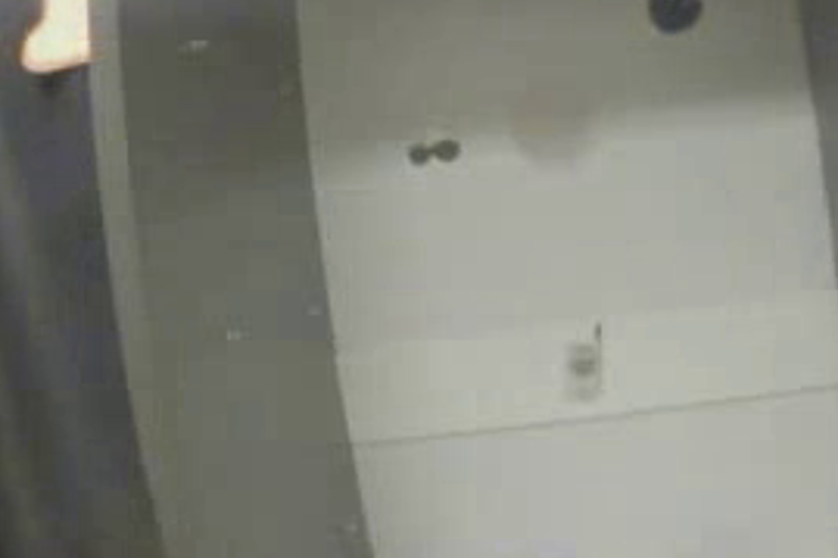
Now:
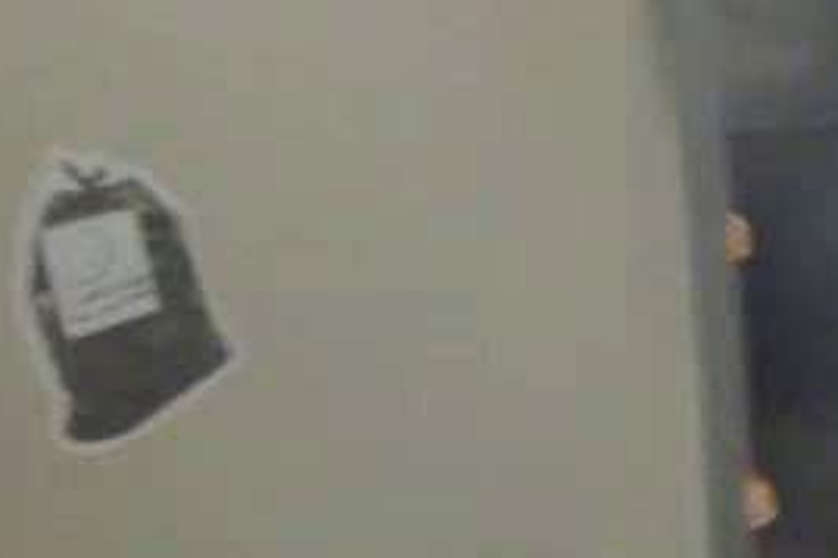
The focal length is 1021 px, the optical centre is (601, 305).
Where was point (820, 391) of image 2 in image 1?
out of view
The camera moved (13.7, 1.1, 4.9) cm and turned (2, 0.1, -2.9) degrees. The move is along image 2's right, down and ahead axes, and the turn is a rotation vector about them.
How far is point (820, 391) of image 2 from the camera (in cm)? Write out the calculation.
Same point in image 1: out of view, so can't triangulate
Depth by eye ~ 84.4 cm
